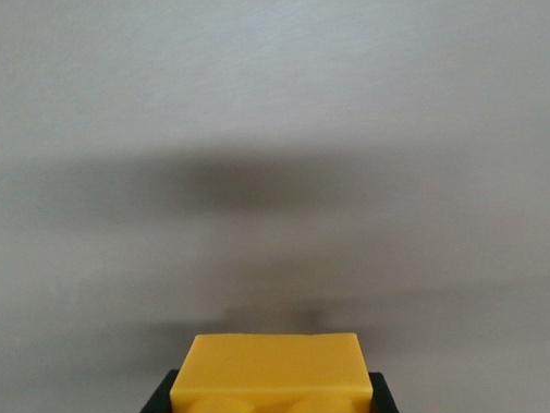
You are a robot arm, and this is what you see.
Looking at this photo, what's the depth of the yellow block at <271, 384> in centimeters? A rough figure will do. Answer: 13 cm
checking depth order, the spot at <245, 135> or the spot at <230, 377> nearer the camera? Answer: The spot at <230, 377>
camera to the spot at <371, 141> distance pls
Report lengths in centimeters. A rough figure will do. Answer: 18 cm
So how far away from us is the spot at <343, 25> in this picture in centimeters? A rough figure will do. Answer: 17 cm
So how far away from us is the spot at <425, 289> in this picture in centimeters? A rough figure will do. Answer: 20 cm
Distance of the spot at <425, 289> relative to the yellow block at <271, 384> in centimeters? A rough figure will do. Answer: 10 cm
For this image, is the spot at <549, 29> less than 7 cm away from the camera? Answer: No
is the camera less than 8.3 cm away from the spot at <260, 51> Answer: No
